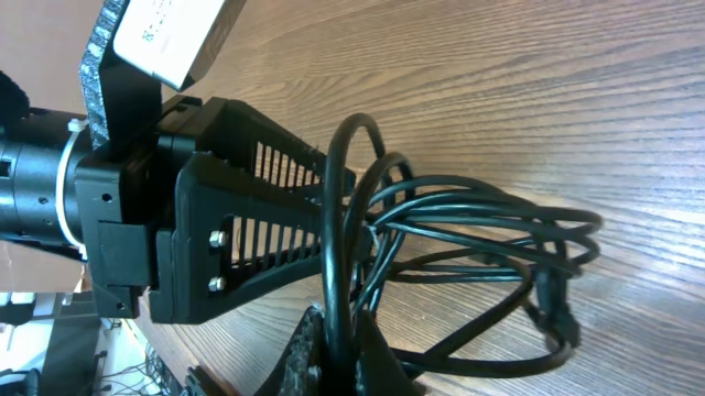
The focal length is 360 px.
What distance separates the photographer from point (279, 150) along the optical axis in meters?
0.188

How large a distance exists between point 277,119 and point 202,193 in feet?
1.542

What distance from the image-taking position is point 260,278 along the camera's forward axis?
0.145 metres

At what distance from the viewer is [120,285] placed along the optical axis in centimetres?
12.7

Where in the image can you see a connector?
(560, 316)

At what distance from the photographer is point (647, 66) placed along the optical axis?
0.833 feet

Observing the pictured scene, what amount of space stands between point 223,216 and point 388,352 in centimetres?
7.7

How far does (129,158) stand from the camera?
119 mm

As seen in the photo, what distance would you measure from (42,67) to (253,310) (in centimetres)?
68.6

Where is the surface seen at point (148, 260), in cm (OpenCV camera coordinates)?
(-7.1, 2.3, 12.5)

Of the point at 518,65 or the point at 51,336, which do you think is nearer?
the point at 518,65

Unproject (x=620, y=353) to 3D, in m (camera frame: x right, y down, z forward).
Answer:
(0.183, 0.106, 0.238)

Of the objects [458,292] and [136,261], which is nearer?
[136,261]

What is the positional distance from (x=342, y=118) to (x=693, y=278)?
0.362 metres

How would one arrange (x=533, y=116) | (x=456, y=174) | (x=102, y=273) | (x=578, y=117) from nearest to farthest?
(x=102, y=273) < (x=578, y=117) < (x=533, y=116) < (x=456, y=174)

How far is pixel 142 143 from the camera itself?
0.132m

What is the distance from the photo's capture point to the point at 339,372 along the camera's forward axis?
73mm

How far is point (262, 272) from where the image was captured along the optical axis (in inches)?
5.80
